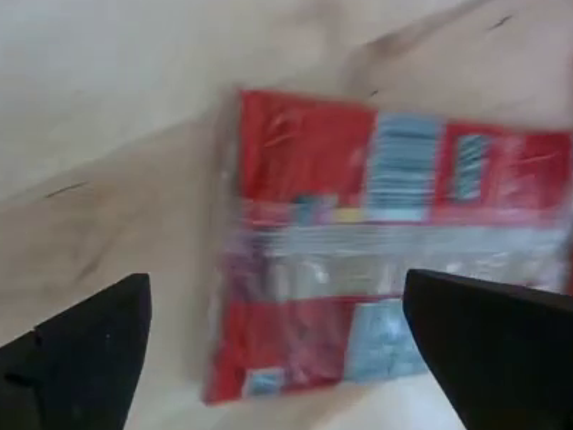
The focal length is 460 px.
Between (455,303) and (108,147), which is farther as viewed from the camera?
(108,147)

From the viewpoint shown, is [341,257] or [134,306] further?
[341,257]

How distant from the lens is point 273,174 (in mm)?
152

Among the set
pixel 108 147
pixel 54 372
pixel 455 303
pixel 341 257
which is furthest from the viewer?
pixel 341 257

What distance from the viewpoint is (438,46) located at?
0.188 meters

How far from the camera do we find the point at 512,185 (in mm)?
211

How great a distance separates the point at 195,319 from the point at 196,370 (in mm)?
17

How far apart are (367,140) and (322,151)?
0.81 inches

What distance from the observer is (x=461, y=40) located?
0.636 feet

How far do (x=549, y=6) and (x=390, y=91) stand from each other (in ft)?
0.336

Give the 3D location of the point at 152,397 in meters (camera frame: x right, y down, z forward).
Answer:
(-0.041, 0.057, 0.138)

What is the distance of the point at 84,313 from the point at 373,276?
0.121 metres

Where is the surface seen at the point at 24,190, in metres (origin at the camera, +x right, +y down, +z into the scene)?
(-0.070, -0.007, 0.116)

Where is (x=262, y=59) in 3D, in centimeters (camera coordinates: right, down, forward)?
(-0.8, -5.0, 14.9)

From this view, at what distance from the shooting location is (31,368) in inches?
2.41

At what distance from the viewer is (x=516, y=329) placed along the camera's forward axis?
0.253 ft

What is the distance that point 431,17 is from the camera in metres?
0.184

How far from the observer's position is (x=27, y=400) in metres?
0.056

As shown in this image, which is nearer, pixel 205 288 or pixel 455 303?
pixel 455 303

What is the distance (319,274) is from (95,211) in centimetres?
8.0

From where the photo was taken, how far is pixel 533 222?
0.225 m

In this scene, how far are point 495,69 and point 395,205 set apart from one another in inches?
3.13

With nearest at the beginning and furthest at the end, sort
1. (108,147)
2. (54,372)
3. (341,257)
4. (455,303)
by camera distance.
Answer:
(54,372), (455,303), (108,147), (341,257)
